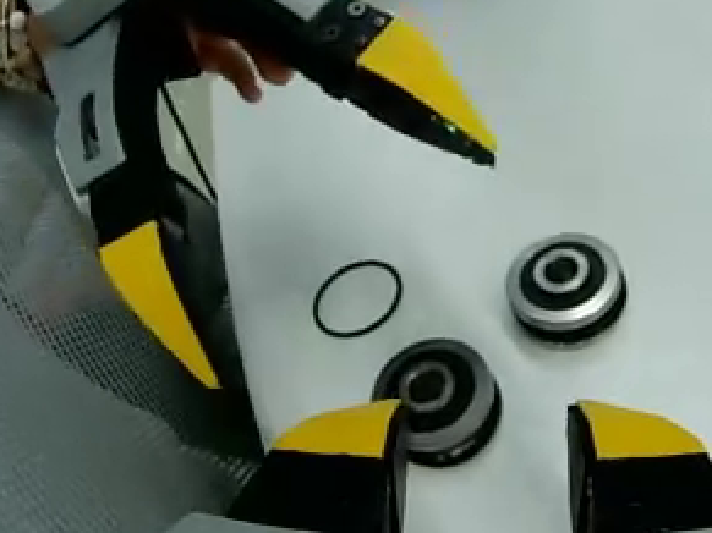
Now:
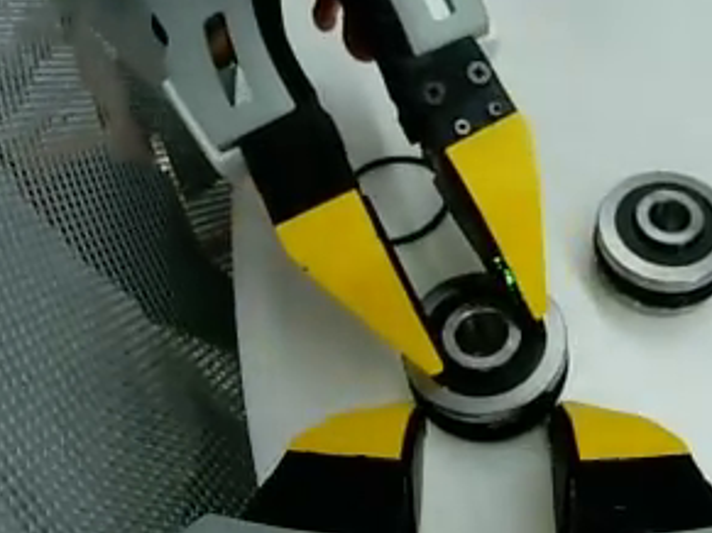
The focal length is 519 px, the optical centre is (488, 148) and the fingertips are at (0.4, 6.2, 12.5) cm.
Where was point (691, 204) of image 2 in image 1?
[578, 256]
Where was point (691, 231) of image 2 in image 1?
[580, 278]
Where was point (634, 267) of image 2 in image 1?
[540, 316]
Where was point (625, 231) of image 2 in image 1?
[528, 290]
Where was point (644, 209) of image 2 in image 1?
[540, 270]
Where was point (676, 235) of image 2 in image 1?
[569, 284]
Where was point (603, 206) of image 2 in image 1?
[510, 273]
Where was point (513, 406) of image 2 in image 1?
[456, 437]
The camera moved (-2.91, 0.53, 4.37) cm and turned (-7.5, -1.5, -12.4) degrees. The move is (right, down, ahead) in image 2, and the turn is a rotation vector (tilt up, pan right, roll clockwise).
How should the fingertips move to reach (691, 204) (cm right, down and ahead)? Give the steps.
Match in image 1: (578, 256)
Lens distortion: too large to triangulate
Depth ≈ 14.3 cm
Right of the camera ≈ 5.9 cm
Down from the camera ≈ 1.6 cm
Offset = (right, down, depth) − fingertips = (5.9, 1.6, 14.3) − (0.4, 6.2, 12.5) = (5.5, -4.6, 1.8) cm
If I closed now, would that point be between the fingertips? no
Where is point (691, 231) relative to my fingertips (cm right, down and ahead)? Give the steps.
Match in image 1: (580, 278)
Lens distortion: too large to triangulate
Depth ≈ 13.6 cm
Right of the camera ≈ 5.7 cm
Down from the camera ≈ 2.3 cm
Offset = (right, down, depth) − fingertips = (5.7, 2.3, 13.6) − (0.4, 6.2, 12.5) = (5.3, -3.9, 1.1) cm
If I closed now, would that point be between the fingertips? no
